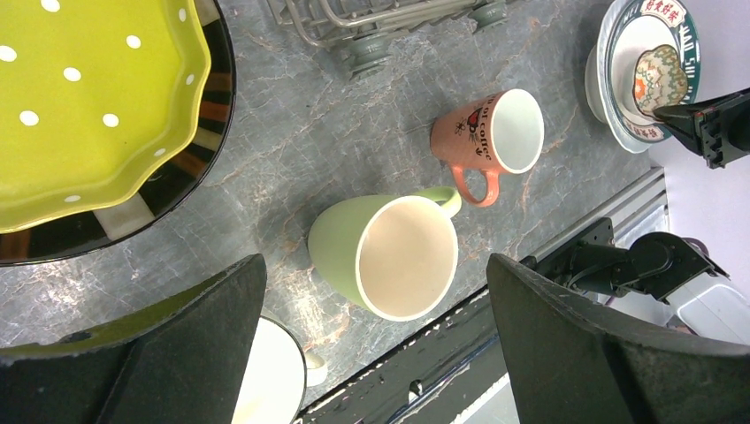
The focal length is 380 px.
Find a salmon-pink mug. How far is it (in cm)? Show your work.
Position in the image: (488, 136)
Endpoints: (451, 170), (540, 110)
Apparent span = sqrt((540 - 451)^2 + (170 - 110)^2) = 107 px
Real span: about 9.2 cm
Depth = focal length * real span / apparent span = 380 * 9.2 / 107 = 32.7 cm
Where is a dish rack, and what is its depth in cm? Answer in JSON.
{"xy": [352, 26], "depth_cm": 20.9}
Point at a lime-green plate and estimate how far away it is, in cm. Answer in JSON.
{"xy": [105, 61], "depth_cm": 21.2}
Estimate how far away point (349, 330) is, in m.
0.342
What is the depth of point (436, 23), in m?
0.356
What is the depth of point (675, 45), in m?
0.547
